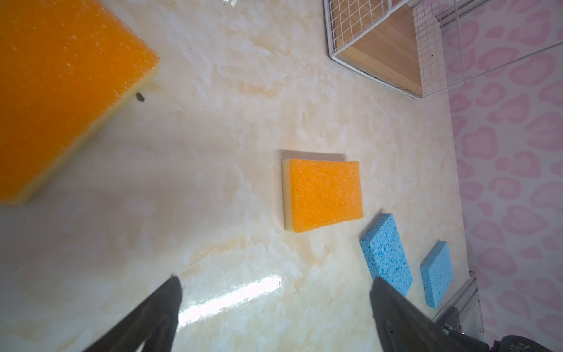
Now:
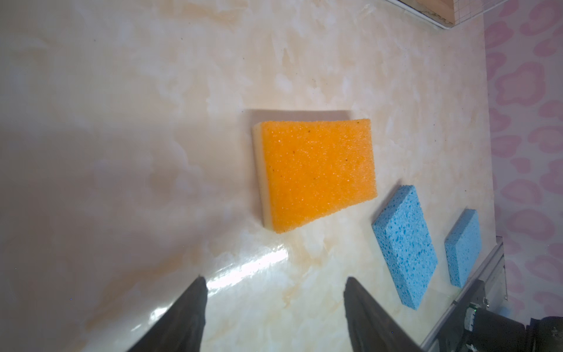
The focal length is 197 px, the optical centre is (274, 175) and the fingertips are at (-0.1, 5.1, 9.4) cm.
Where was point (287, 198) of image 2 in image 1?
[303, 209]
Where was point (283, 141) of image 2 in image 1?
[303, 171]
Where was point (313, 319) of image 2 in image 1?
[314, 308]
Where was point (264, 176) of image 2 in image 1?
[289, 193]
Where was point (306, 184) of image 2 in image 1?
[315, 202]
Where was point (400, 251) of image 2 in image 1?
[381, 264]
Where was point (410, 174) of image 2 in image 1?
[389, 205]
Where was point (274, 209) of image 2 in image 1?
[295, 216]
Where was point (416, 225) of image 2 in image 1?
[394, 245]
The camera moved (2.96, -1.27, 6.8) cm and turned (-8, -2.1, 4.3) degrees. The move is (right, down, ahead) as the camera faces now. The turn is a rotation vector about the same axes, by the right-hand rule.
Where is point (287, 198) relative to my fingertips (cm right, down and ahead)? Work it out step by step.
In image 1: (303, 209)
Lens distortion: small
Without the rotation = (303, 209) rotated by (8, 2.1, -4.3) degrees = (311, 179)
Shift in x = 311 - 287 = 24 px
Pixels from centre = 311 - 274 = 37 px
Depth = (focal length * move right - pixels from centre * move ahead) / shift = (197 * 2.96 - 37 * 6.8) / 24 = (583.12 - 251.6) / 24 = 331.52 / 24 = 13.8 cm
Right of the camera = (x - centre x) * depth / focal length = (287 - 274) * 13.8 / 197 = 0.9 cm
Down from the camera = (y - centre y) * depth / focal length = (198 - 175) * 13.8 / 197 = 1.6 cm
Offset = (right, down, depth) - fingertips = (0.9, 1.6, 13.8) - (-0.1, 5.1, 9.4) = (1.0, -3.5, 4.4) cm
Between the fingers? no
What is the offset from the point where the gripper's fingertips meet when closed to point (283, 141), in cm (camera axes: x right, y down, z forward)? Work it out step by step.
In image 1: (303, 171)
Lens distortion: small
Without the rotation = (303, 171) rotated by (8, 2.1, -4.3) degrees = (309, 141)
Shift in x = 309 - 283 = 26 px
Pixels from centre = 309 - 274 = 35 px
Depth = (focal length * move right - pixels from centre * move ahead) / shift = (197 * 2.96 - 35 * 6.8) / 26 = (583.12 - 238) / 26 = 345.12 / 26 = 13.3 cm
Right of the camera = (x - centre x) * depth / focal length = (283 - 274) * 13.3 / 197 = 0.6 cm
Down from the camera = (y - centre y) * depth / focal length = (141 - 175) * 13.3 / 197 = -2.3 cm
Offset = (right, down, depth) - fingertips = (0.6, -2.3, 13.3) - (-0.1, 5.1, 9.4) = (0.7, -7.4, 3.9) cm
Between the fingers? no
